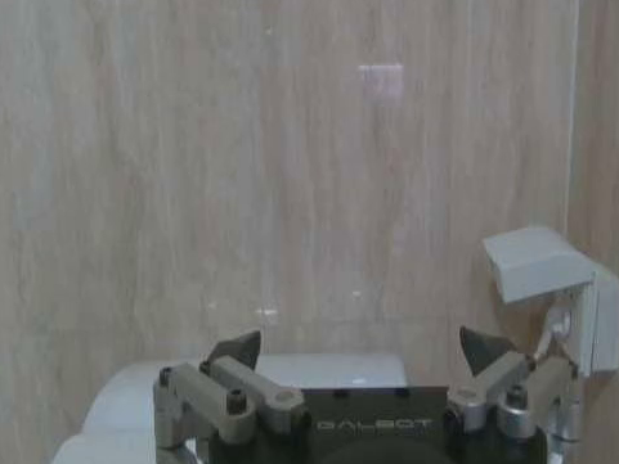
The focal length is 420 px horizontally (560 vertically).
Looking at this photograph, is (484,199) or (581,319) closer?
(581,319)

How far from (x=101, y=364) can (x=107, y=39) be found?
396 millimetres

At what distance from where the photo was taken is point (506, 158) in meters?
0.612

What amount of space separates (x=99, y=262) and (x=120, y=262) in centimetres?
3.4

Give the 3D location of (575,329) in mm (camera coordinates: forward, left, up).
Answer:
(512, -347, -96)

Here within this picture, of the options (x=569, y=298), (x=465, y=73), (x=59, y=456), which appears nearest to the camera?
(x=59, y=456)

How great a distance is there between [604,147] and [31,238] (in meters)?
0.862

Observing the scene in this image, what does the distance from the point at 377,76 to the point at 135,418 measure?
0.469 metres

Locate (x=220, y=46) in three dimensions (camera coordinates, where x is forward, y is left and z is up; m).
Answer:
(0.622, 0.130, 0.206)

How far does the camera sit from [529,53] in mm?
582

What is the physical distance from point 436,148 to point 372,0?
0.622 feet

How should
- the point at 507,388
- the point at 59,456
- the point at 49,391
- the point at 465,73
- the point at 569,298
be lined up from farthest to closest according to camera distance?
the point at 49,391
the point at 465,73
the point at 569,298
the point at 59,456
the point at 507,388

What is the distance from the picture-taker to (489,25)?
581 mm

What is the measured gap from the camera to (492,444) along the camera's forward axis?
0.135 metres

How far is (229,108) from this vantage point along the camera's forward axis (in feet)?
2.087

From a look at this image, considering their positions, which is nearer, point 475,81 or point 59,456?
point 59,456

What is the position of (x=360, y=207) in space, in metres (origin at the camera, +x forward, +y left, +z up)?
(0.645, -0.081, 0.029)

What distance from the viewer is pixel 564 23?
0.571 metres

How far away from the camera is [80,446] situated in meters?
0.485

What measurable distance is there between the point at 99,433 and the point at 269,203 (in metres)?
0.314

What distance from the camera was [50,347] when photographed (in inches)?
28.93

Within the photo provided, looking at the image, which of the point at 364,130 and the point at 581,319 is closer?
the point at 581,319

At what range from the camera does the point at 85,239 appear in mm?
694
